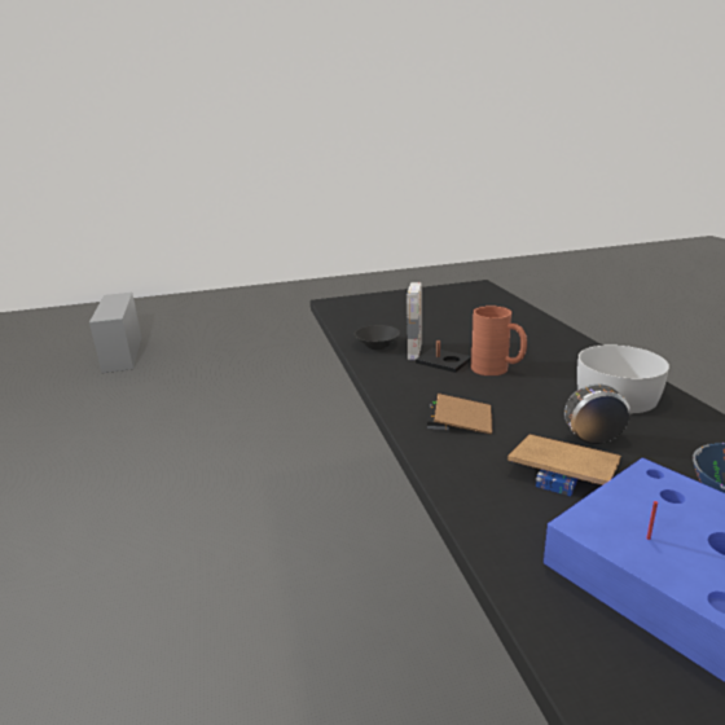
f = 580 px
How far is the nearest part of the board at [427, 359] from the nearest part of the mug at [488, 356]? 0.5 in
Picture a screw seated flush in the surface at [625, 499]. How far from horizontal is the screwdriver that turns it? 90°
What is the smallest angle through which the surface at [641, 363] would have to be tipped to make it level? 86°
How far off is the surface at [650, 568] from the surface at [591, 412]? 11.9 in
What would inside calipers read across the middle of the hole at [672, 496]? 1.0 in
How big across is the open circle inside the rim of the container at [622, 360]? 5.3 in
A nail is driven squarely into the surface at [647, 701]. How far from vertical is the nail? 0°
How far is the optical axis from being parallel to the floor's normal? 66°
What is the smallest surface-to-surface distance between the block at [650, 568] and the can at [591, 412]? 4.5 in
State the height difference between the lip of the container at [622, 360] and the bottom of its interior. 2.2 in
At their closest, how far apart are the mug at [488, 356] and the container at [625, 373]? 3.6 in
